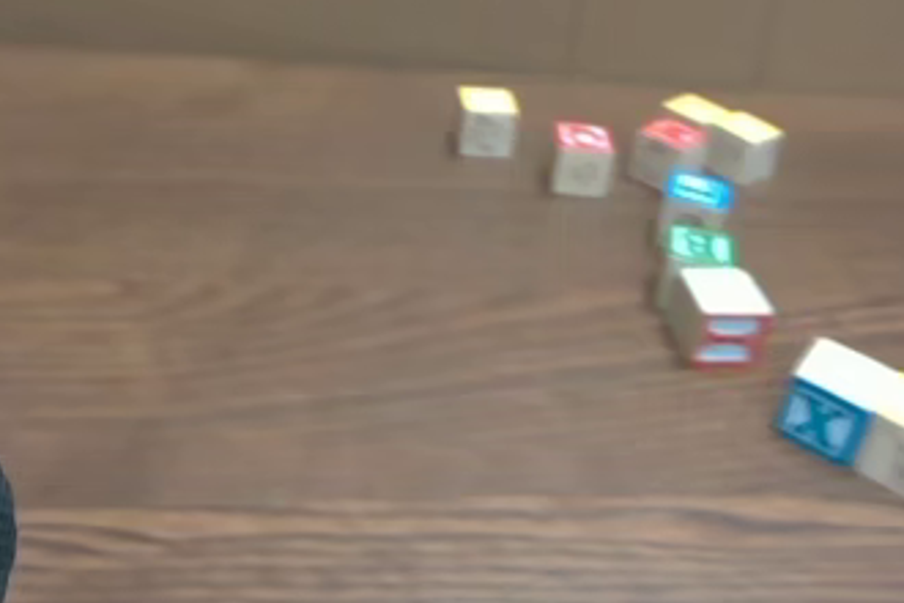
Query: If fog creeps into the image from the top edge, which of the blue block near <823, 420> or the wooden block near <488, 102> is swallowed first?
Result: The wooden block.
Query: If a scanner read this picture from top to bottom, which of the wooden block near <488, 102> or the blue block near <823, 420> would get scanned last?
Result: The blue block.
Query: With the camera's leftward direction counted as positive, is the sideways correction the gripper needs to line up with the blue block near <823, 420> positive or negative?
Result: Negative.
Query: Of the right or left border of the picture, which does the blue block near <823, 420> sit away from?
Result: Left.
